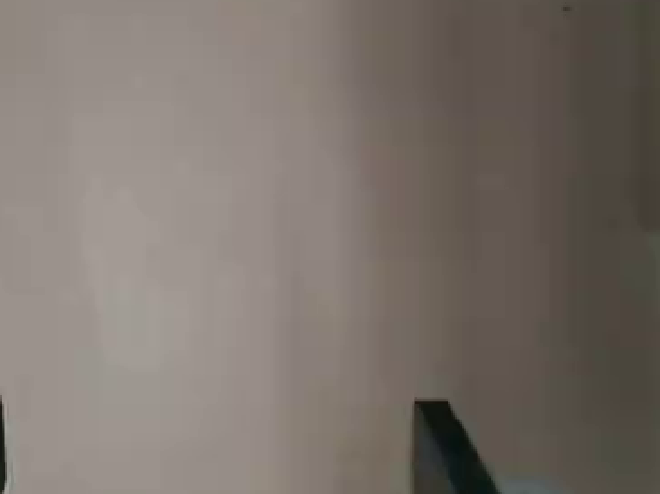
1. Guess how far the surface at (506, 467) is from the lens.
683 mm.
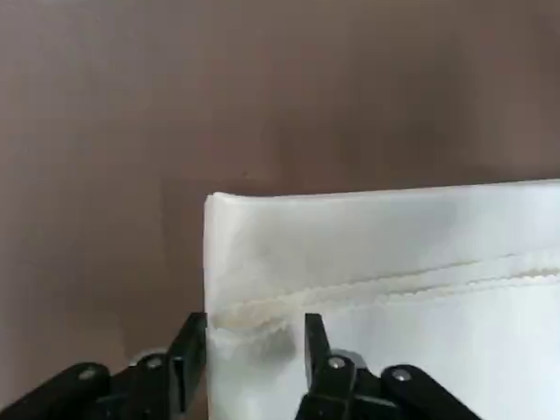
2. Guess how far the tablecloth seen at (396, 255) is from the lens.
180 mm.
